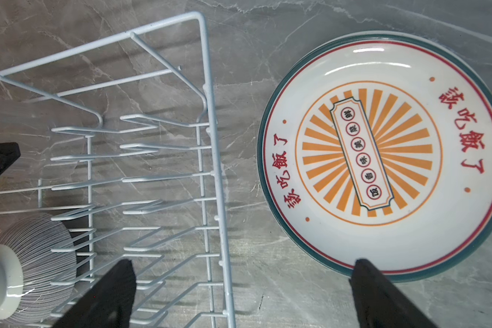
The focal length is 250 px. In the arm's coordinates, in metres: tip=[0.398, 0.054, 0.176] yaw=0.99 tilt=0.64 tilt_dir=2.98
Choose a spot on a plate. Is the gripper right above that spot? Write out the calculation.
Plate: at (383, 158)
Spot straight below the gripper: (287, 208)
Gap right in the picture ≈ 0.080 m
Gap up in the picture ≈ 0.040 m
Picture right, in the arm's axes = (cos(yaw), sin(yaw)) = (cos(0.99), sin(0.99)) = (0.549, 0.836)
Picture up, in the arm's axes = (-sin(yaw), cos(yaw)) = (-0.836, 0.549)
Move = gap right × picture right + gap up × picture up = 0.080 × (0.549, 0.836) + 0.040 × (-0.836, 0.549) = (0.010, 0.089) m
Goal = tip + move = (0.398, 0.054) + (0.010, 0.089) = (0.408, 0.143) m
Distance to move = √(0.010² + 0.089²) = 0.090 m
Lined up (within 0.02 m)? 0.090 ≥ 0.02, so no
